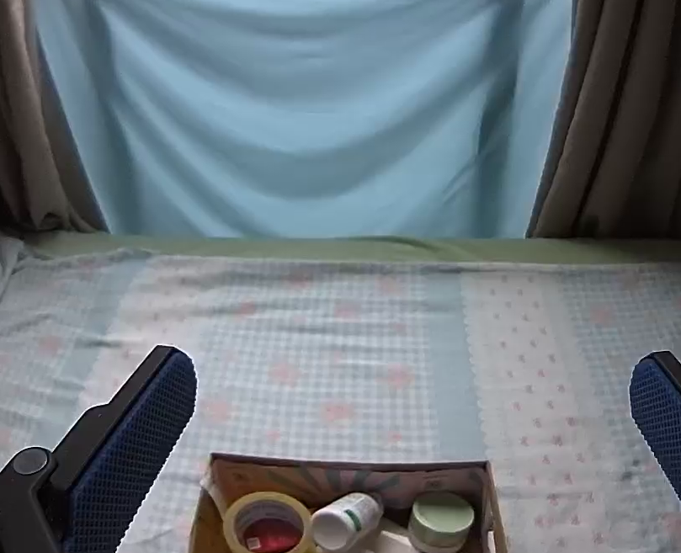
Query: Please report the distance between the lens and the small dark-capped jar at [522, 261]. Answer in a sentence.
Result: This image doesn't seem to have a small dark-capped jar in it.
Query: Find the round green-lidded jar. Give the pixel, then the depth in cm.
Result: [443, 522], 53.5 cm
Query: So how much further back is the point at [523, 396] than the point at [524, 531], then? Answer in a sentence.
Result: The depth gap between the point at [524, 531] and the farther point at [523, 396] is 16.9 cm.
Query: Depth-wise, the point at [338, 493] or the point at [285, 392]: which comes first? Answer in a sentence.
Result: For the point at [338, 493] versus the point at [285, 392], closer to the camera is the point at [338, 493].
